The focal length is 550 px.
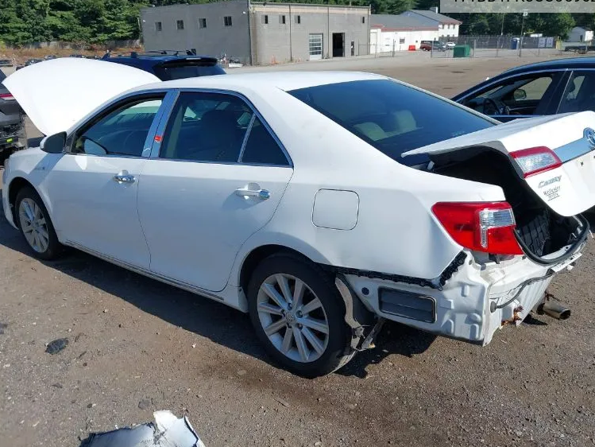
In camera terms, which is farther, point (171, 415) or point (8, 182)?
point (8, 182)

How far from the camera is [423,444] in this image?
2.70 meters

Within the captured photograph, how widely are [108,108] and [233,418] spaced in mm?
2676

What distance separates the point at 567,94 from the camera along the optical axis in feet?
18.3

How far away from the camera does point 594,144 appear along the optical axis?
3.14m

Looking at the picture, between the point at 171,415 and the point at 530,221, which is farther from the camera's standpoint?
the point at 530,221

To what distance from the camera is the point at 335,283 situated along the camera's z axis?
2913 mm

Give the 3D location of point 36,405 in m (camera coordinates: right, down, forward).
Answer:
(-1.48, 1.03, 3.09)

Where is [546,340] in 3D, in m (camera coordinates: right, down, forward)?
(1.62, 0.76, 3.59)

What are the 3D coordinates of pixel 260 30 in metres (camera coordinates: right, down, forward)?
(-3.60, -18.92, 53.88)

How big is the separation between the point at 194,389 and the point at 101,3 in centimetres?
8622

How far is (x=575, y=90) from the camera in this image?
554 centimetres

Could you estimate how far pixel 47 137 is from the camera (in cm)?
475

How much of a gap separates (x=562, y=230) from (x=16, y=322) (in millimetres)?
3815

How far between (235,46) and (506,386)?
55.5 meters

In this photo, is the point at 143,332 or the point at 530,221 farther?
the point at 143,332

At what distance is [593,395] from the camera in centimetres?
301

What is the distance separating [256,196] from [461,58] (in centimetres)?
5692

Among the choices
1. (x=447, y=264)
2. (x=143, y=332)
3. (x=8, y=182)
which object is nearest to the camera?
(x=447, y=264)

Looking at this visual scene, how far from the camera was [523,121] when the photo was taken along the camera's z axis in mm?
3447

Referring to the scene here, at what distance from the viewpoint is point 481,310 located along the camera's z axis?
254 centimetres

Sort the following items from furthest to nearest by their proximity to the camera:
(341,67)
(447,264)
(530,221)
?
1. (341,67)
2. (530,221)
3. (447,264)

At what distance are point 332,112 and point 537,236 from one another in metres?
1.37
